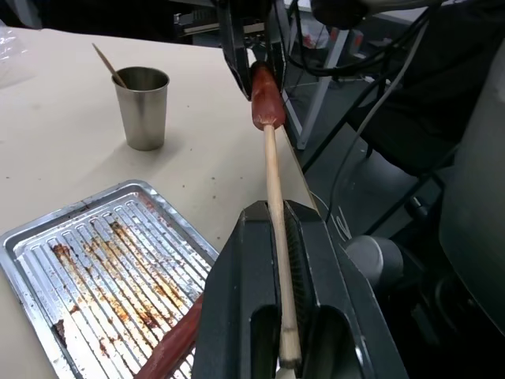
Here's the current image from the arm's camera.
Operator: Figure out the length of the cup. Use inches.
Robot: Probably 3.9in.
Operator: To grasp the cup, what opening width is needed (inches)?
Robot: I'd say 2.0in.
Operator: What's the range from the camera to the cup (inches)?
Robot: Around 13.9in.
